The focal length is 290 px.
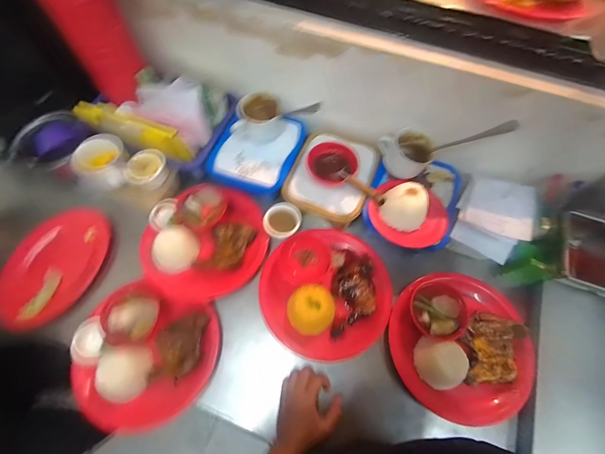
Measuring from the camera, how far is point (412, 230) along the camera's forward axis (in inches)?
21.40

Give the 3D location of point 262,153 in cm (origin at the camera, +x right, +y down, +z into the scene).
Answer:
(-8.7, -16.0, 63.4)

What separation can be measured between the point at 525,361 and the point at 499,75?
46.9cm

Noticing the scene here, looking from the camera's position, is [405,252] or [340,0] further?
[405,252]

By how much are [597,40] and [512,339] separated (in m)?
0.448

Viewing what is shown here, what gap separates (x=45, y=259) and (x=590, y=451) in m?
1.198

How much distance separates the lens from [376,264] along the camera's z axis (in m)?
0.578

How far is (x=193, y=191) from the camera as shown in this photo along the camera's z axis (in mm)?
611

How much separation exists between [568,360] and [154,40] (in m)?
1.083

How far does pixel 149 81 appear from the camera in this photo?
2.021ft

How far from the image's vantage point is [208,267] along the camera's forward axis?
0.572 meters

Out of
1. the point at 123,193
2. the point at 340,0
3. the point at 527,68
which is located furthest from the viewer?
the point at 123,193

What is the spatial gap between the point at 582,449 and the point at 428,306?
52.4 cm

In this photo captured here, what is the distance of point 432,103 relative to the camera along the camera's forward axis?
56.8 centimetres

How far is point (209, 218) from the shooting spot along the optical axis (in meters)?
0.592

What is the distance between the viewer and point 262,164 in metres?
0.613

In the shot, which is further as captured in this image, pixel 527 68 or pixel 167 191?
pixel 167 191

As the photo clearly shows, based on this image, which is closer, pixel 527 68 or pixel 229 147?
pixel 527 68

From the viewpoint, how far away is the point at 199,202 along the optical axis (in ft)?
1.960

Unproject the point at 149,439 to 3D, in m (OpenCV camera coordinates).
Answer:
(-0.575, 0.800, 1.092)

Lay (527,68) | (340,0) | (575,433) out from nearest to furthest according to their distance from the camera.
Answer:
(527,68), (340,0), (575,433)

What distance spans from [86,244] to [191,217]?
231 millimetres

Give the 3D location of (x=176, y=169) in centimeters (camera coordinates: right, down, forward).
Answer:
(-26.7, -12.1, 61.7)
